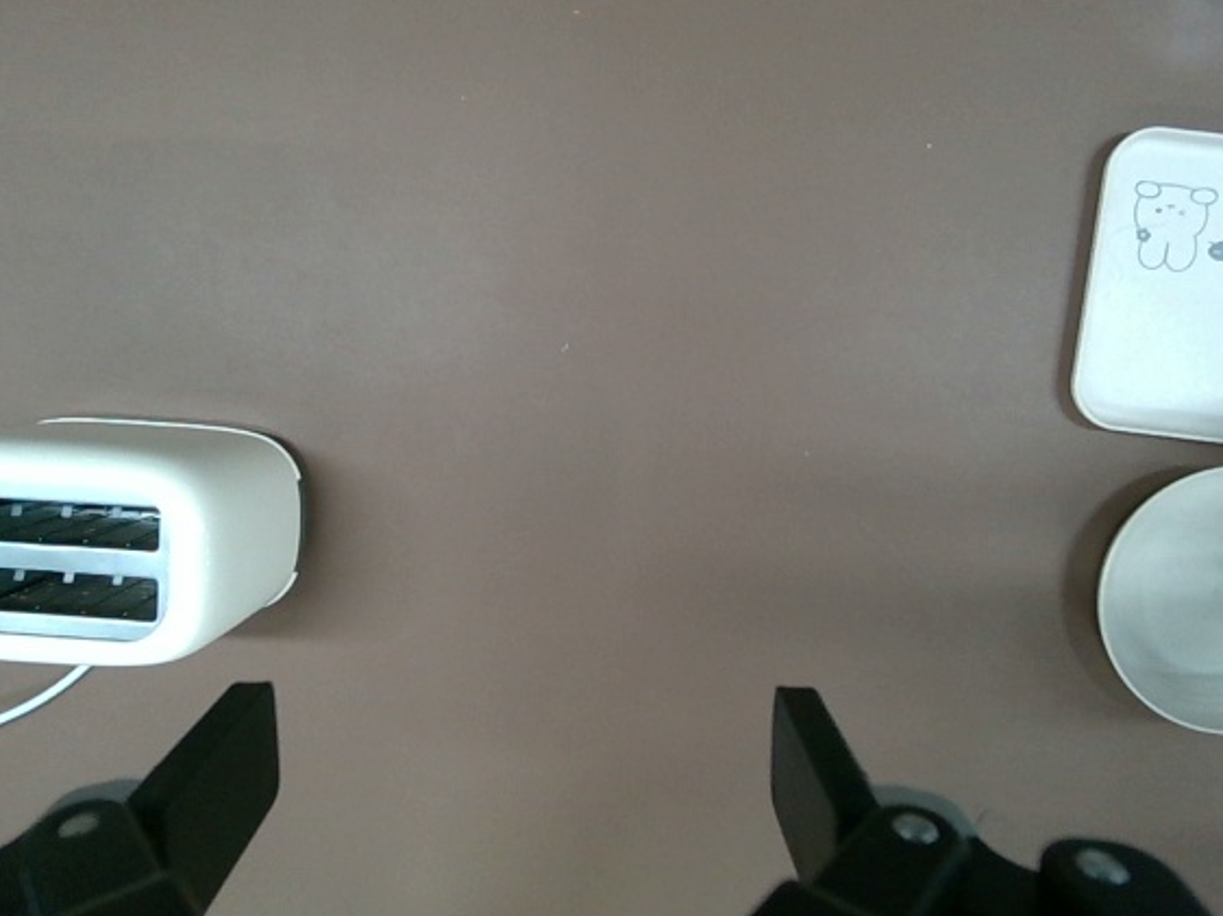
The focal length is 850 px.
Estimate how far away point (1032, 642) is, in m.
0.64
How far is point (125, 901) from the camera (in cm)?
8.4
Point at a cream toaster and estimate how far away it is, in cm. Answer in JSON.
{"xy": [83, 573], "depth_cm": 49.1}
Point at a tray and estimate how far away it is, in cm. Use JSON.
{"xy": [1180, 277], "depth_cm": 61.4}
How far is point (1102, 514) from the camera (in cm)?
63.0
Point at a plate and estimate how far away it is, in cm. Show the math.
Pixel: (1189, 592)
Edges: (1181, 479), (1181, 725)
Apparent span = 725 − 479 = 246 px
True span ≈ 18.3 cm
Distance = focal length × true span ÷ apparent span = 850 × 18.3 ÷ 246 = 63.2 cm
